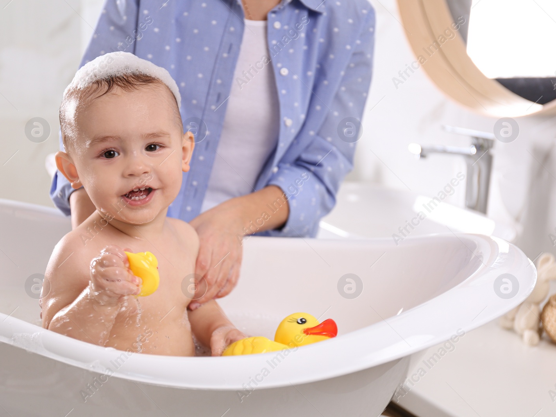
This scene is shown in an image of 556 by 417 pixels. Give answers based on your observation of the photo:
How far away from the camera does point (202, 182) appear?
3.54ft

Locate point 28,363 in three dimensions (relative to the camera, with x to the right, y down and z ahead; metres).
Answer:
(-0.24, 0.15, 0.52)

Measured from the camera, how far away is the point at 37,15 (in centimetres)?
241

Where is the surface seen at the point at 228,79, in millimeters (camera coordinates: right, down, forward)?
(-97, -253, 1034)

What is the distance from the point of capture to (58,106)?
2.57m

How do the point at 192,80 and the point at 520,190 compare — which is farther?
the point at 520,190

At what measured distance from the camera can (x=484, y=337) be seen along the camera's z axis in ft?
4.01

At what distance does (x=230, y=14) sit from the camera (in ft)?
3.38

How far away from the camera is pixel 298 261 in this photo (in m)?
1.05

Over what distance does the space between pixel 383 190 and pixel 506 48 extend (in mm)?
608

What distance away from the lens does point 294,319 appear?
831 mm

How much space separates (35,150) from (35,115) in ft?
0.52

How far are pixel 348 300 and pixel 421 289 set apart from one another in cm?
16

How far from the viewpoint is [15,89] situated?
7.82 feet

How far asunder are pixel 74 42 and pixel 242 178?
1.86m

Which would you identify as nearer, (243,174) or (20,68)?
(243,174)

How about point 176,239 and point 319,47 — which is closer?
point 176,239

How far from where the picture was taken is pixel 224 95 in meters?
1.04

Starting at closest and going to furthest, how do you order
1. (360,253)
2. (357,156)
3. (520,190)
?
(360,253) < (520,190) < (357,156)

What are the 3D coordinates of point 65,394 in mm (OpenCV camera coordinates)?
(-211, 185, 522)

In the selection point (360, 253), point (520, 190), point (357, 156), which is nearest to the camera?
point (360, 253)

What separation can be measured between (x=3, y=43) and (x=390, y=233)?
186 centimetres

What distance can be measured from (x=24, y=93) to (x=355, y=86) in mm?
1872
